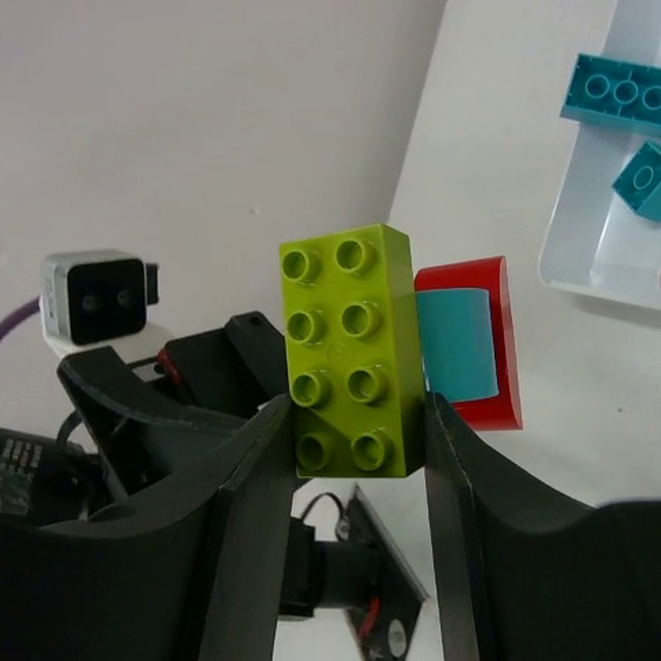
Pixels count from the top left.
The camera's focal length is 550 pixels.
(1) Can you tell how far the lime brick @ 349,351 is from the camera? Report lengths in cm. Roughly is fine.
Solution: 13 cm
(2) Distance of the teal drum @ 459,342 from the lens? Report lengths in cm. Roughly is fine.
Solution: 15 cm
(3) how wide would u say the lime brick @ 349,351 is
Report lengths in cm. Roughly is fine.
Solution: 3 cm
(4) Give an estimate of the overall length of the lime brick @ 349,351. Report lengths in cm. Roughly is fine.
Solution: 6 cm
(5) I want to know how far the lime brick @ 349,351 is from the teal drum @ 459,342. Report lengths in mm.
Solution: 36 mm
